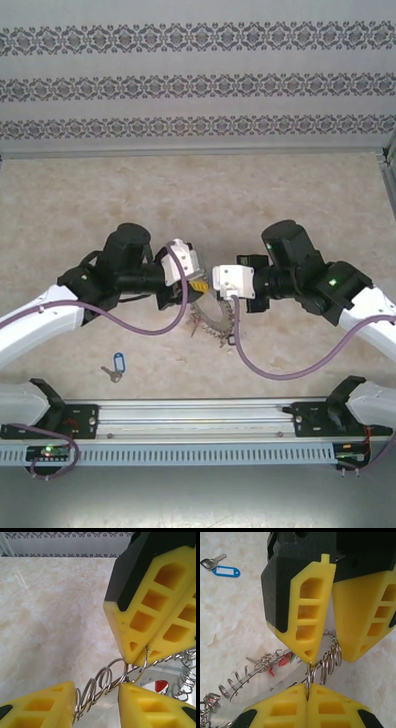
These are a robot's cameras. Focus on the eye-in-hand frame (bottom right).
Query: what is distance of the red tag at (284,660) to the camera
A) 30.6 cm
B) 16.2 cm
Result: A
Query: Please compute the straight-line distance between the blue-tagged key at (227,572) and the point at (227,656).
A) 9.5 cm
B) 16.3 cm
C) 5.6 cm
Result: B
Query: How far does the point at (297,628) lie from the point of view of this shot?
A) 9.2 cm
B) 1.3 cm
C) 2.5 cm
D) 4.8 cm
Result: A
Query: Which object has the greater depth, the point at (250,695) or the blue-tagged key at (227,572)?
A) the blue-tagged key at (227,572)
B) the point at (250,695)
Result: A
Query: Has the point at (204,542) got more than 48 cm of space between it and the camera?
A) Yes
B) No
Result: B
